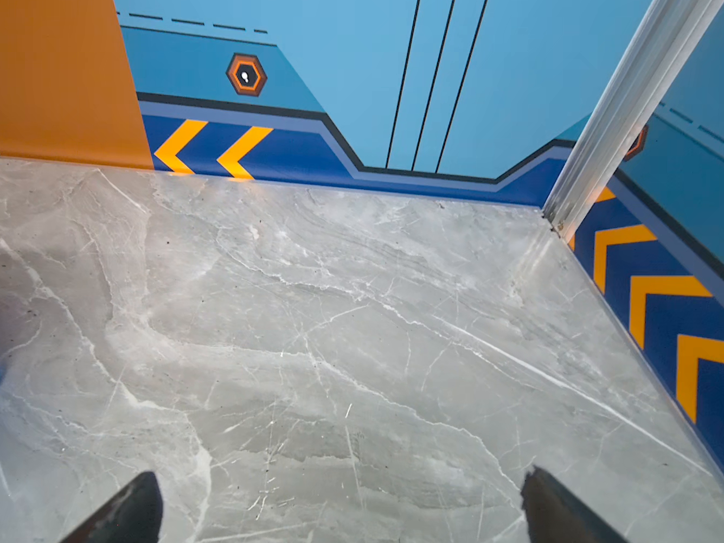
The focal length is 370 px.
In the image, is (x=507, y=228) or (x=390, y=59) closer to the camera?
(x=390, y=59)

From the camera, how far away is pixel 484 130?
19.65 inches

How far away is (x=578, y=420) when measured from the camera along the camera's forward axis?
0.304 m

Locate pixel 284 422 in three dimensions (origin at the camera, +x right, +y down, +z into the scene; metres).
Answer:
(-0.057, 0.104, 0.262)

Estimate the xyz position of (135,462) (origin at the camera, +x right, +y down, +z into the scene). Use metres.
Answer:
(-0.148, 0.117, 0.228)

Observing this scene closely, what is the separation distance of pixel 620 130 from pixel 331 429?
0.479 metres

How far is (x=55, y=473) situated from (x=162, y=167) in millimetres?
390

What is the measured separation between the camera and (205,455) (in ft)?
0.780

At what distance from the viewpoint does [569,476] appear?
10.62 inches

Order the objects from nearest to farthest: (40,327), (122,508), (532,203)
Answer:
(122,508) < (40,327) < (532,203)

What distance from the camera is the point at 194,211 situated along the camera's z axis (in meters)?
0.416

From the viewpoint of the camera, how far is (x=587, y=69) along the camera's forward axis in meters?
0.462

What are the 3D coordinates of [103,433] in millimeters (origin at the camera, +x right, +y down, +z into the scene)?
(-176, 103, 237)

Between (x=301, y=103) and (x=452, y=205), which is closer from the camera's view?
(x=301, y=103)

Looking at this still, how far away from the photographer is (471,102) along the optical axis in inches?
18.70

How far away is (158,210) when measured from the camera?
1.337ft

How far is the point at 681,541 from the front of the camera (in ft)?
0.824

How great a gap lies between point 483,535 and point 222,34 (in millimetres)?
500

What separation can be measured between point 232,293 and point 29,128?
381mm

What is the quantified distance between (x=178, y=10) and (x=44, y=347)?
34.5 cm

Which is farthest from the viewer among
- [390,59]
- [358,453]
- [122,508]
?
[390,59]

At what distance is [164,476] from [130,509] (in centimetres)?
18.2
